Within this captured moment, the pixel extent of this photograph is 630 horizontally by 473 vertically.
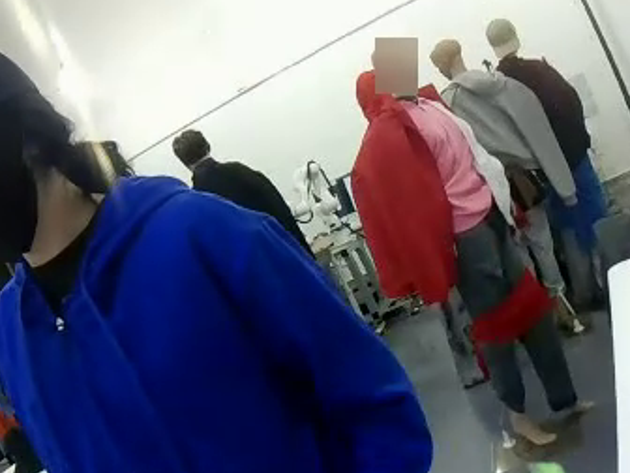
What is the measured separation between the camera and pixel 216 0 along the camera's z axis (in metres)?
5.95

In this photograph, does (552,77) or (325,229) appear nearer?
(552,77)

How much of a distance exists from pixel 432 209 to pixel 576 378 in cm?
115.7

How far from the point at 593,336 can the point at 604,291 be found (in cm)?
41.6

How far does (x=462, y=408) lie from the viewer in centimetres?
317.1

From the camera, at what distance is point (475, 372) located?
3291 mm

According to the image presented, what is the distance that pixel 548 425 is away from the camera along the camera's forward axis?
8.424 ft

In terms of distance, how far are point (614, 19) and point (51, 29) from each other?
5.44 metres

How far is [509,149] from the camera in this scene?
3092mm

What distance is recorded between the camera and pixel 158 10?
20.058 feet

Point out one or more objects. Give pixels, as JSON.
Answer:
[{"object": "blue hoodie", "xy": [201, 427]}]

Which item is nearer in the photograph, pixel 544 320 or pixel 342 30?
pixel 544 320

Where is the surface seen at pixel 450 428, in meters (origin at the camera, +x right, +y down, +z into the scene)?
(0.635, 0.887, 3.008)

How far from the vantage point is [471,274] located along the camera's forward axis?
236.3 cm

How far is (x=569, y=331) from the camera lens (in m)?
3.29

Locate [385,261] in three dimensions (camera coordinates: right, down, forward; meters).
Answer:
(0.250, 0.089, 2.391)

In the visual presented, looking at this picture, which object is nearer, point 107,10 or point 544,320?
point 544,320

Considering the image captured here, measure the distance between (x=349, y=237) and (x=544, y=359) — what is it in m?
2.88
